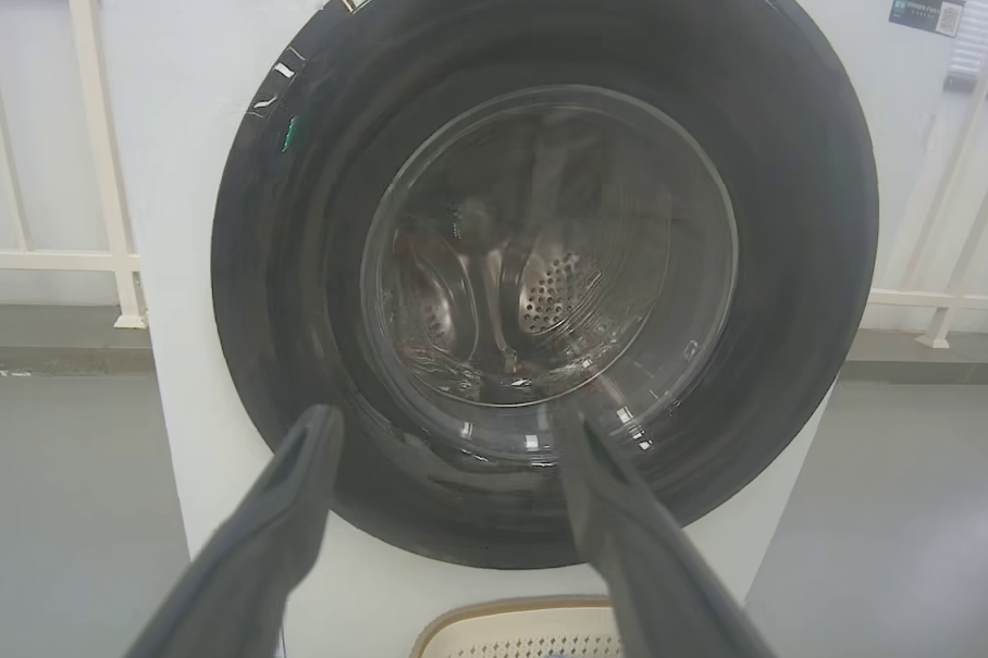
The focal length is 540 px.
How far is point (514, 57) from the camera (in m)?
0.330
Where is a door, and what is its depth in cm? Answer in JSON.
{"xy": [812, 211], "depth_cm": 38.2}
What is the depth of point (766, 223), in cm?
39.4
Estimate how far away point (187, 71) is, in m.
0.319
